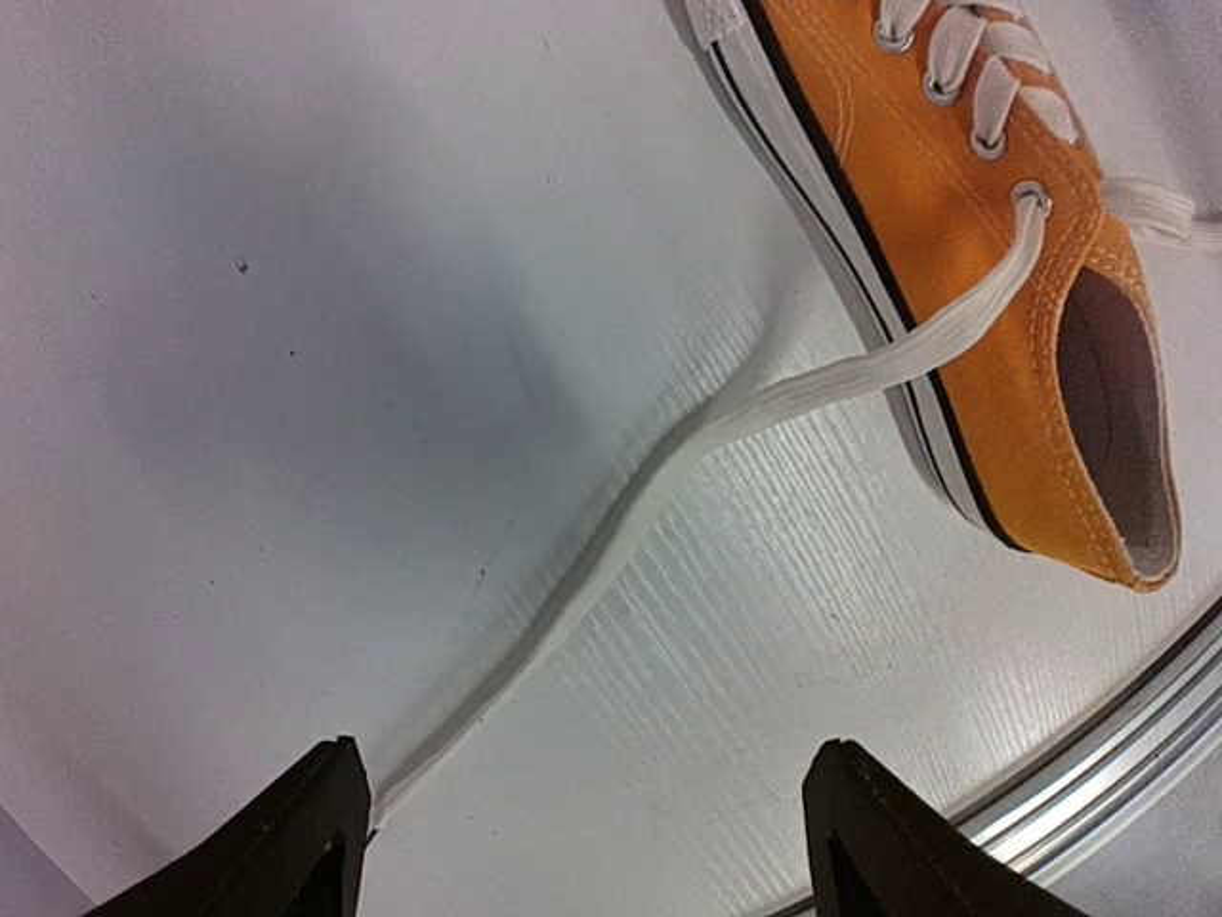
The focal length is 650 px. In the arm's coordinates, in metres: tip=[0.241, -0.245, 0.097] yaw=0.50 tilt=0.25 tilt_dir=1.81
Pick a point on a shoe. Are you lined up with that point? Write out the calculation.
Shoe: at (905, 115)
Spot straight below the gripper: (575, 551)
Error right in the image ≈ 0.080 m
Error up in the image ≈ 0.121 m
Image right, in the arm's axes = (cos(yaw), sin(yaw)) = (cos(0.50), sin(0.50)) = (0.878, 0.479)
Image up, in the arm's axes = (-sin(yaw), cos(yaw)) = (-0.479, 0.878)
Move = error right × image right + error up × image up = 0.080 × (0.878, 0.479) + 0.121 × (-0.479, 0.878) = (0.012, 0.145) m
Target = tip + move = (0.241, -0.245) + (0.012, 0.145) = (0.253, -0.100) m
Length of the move = √(0.012² + 0.145²) = 0.145 m
Lined up (within 0.02 m)? 0.145 ≥ 0.02, so no
